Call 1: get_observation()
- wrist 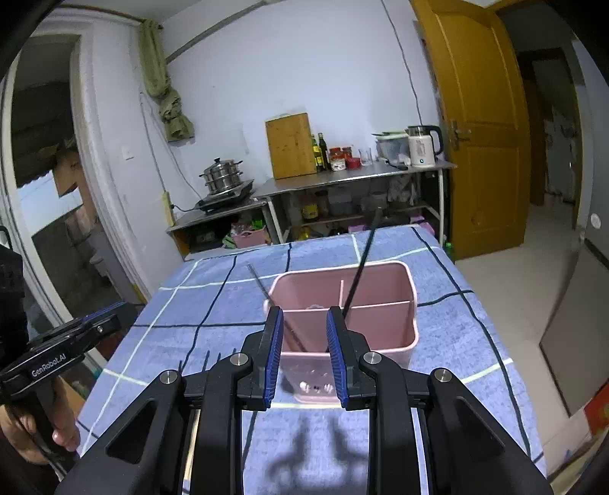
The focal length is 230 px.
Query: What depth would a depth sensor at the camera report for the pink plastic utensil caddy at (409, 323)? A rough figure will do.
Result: approximately 8 inches
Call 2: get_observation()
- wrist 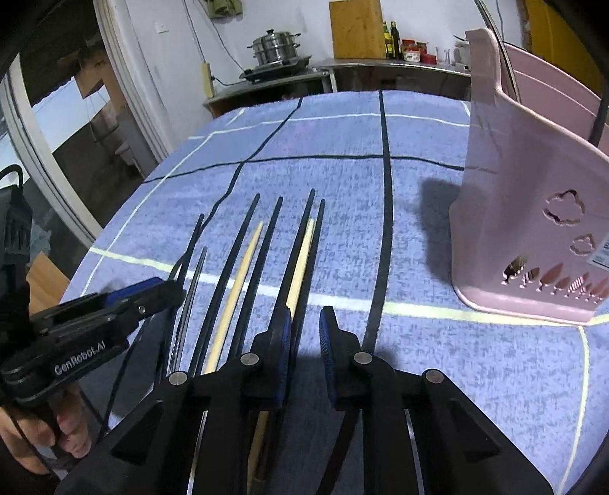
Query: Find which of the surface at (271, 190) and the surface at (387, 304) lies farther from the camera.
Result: the surface at (271, 190)
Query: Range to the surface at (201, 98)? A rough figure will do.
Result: approximately 40 inches
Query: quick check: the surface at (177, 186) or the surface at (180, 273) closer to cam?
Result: the surface at (180, 273)
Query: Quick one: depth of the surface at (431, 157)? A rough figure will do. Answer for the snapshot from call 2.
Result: approximately 8 inches
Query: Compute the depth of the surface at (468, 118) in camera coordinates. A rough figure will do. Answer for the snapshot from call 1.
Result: approximately 38 inches
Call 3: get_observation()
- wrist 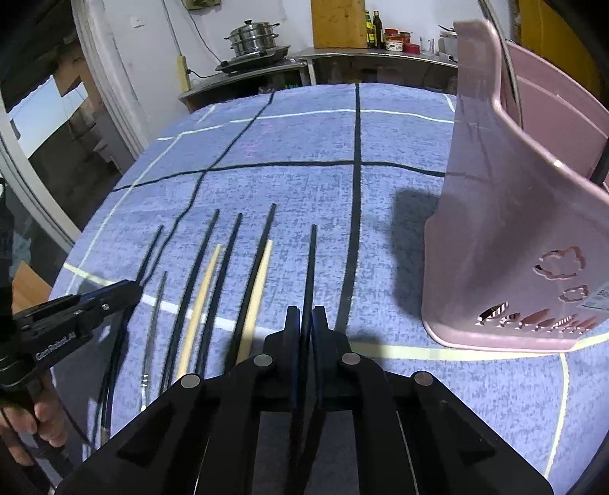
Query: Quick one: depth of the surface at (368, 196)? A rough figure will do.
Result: approximately 7 inches
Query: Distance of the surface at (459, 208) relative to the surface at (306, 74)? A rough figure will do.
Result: approximately 44 inches
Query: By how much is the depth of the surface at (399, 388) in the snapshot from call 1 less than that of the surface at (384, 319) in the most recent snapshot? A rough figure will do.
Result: 2 inches
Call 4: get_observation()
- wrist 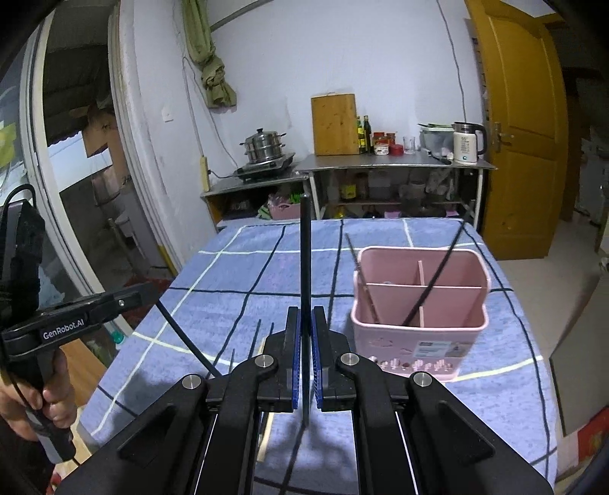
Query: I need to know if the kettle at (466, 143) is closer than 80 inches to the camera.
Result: yes
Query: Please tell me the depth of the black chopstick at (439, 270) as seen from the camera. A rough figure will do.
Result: approximately 8 inches
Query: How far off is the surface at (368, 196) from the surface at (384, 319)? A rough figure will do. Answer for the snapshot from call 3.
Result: approximately 4 inches
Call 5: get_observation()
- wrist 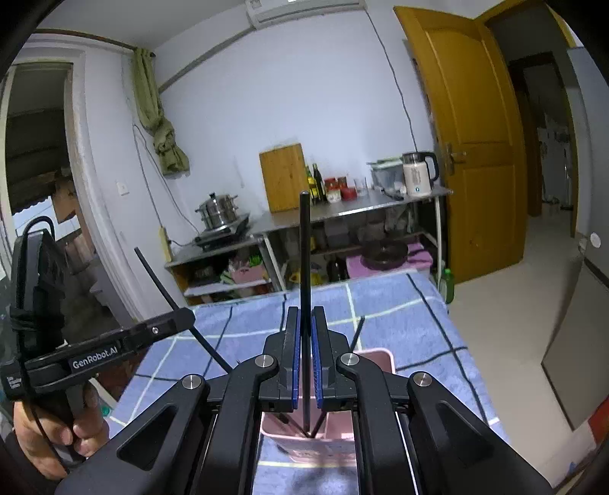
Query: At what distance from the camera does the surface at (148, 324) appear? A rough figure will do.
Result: approximately 5 inches
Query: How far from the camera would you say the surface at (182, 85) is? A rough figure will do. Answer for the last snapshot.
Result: approximately 51 inches
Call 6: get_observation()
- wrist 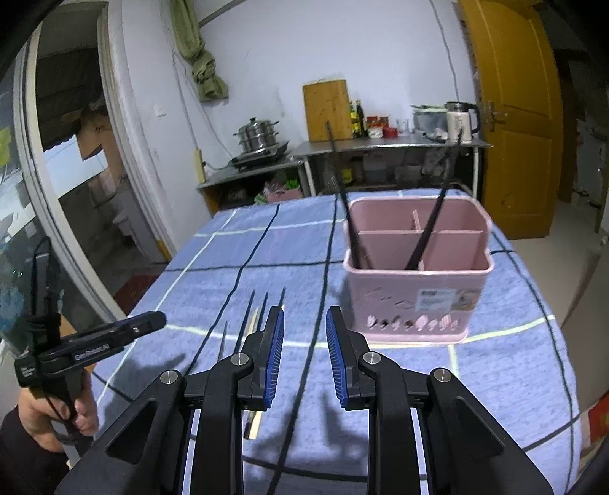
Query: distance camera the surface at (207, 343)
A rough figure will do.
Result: approximately 12 inches
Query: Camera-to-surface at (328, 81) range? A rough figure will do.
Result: approximately 49 inches
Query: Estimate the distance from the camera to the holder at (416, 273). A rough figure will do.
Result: approximately 7 inches
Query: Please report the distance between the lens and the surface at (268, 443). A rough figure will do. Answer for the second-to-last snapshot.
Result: approximately 11 inches
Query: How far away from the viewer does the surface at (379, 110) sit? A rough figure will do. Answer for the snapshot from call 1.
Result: approximately 52 inches
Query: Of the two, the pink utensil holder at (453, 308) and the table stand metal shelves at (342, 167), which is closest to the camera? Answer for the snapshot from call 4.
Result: the pink utensil holder
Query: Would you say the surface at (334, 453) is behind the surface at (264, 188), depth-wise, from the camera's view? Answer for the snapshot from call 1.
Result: no
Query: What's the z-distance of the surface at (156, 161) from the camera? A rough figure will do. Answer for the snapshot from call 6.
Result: approximately 42 inches
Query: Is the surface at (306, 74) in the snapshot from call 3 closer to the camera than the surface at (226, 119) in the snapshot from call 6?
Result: yes
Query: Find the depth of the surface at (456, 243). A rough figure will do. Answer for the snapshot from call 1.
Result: approximately 54 inches
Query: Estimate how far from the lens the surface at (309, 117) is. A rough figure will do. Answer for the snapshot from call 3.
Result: approximately 11 inches
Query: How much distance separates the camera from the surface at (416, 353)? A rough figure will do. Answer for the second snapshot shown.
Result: approximately 4 inches
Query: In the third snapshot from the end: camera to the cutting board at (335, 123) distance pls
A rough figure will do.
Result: approximately 55 inches
